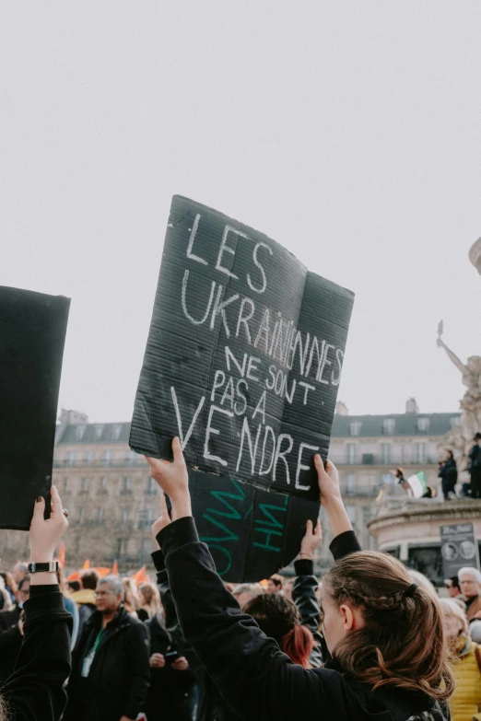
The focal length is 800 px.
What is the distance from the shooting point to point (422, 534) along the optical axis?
704 inches

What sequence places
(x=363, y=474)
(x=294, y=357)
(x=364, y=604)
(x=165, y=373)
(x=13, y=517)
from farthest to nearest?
1. (x=363, y=474)
2. (x=294, y=357)
3. (x=165, y=373)
4. (x=13, y=517)
5. (x=364, y=604)

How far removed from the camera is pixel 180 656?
6.83 meters

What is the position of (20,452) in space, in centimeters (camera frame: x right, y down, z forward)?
(-67, 28, 241)

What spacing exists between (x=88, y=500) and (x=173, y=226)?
6767cm

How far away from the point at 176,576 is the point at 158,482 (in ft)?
1.29

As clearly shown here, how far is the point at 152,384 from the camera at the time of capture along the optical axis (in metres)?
2.74

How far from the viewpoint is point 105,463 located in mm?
71125

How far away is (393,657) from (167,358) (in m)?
1.33

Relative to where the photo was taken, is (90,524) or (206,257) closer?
(206,257)

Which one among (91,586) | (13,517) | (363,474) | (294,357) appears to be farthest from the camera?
(363,474)

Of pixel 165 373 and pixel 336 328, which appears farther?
pixel 336 328

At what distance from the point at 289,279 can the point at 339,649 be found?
184cm

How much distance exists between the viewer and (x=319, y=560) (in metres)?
60.2

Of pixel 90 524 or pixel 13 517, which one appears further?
pixel 90 524

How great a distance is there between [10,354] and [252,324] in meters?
1.06

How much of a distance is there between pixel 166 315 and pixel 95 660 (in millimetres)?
4042

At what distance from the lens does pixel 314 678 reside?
179 centimetres

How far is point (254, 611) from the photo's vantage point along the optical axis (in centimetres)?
344

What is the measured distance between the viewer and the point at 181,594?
1.98m

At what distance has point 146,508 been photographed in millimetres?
65375

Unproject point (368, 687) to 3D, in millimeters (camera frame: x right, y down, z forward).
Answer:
(290, 745, 1813)

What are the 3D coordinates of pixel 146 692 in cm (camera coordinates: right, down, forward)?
(-78, 278, 666)
